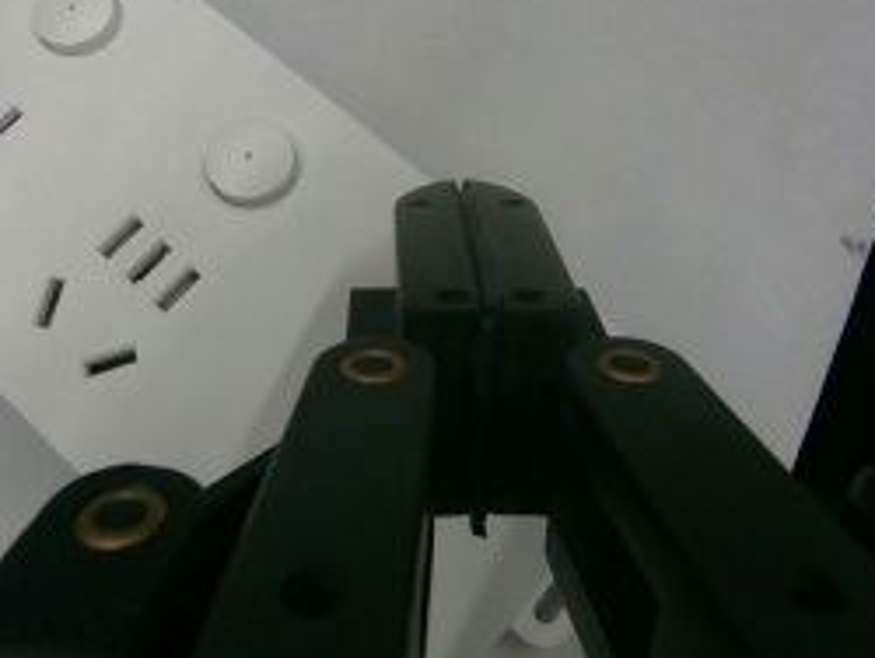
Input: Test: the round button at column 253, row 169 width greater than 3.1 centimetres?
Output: No
